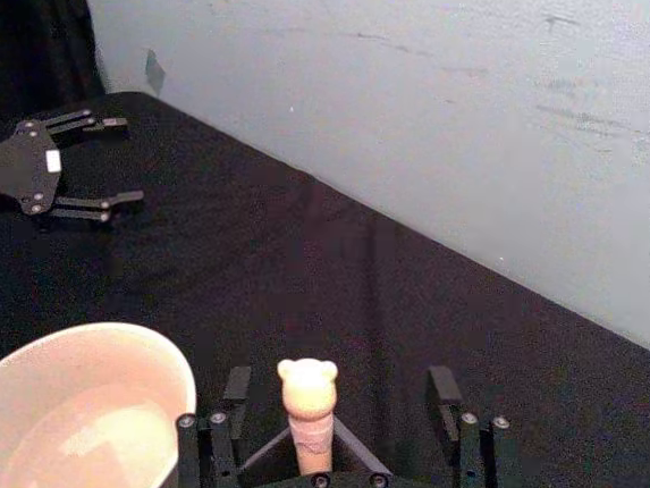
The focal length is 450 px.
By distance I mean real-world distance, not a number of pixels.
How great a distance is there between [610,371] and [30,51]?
98.1 cm

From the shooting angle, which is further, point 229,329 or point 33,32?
point 33,32

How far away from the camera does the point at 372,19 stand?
40.3 centimetres

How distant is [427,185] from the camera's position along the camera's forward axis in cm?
44.7

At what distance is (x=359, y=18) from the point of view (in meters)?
0.413

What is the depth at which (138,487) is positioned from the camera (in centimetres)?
25.9

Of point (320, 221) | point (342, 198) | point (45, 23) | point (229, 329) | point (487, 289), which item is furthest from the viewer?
point (45, 23)

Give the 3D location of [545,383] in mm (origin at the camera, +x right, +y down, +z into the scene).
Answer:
(163, 103, 332)

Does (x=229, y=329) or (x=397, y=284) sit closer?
(x=229, y=329)

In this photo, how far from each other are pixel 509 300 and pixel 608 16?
225 millimetres

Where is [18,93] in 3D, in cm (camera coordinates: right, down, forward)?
(-56.7, -27.9, 81.0)

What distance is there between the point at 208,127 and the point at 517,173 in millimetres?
461

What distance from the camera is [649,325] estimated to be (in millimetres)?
356

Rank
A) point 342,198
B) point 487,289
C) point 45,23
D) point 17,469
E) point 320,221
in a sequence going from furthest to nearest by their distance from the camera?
1. point 45,23
2. point 342,198
3. point 320,221
4. point 487,289
5. point 17,469

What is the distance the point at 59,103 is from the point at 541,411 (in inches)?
36.63

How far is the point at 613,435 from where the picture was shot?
30.1 cm

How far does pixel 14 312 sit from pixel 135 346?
0.179 m

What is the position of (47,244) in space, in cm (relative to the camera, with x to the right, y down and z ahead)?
(-28.4, 0.1, 44.9)

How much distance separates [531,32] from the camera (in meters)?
0.319

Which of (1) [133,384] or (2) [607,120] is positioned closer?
(1) [133,384]

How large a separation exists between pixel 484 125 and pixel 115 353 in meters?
0.331

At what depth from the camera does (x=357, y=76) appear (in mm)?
444

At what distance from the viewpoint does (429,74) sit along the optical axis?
1.281 ft
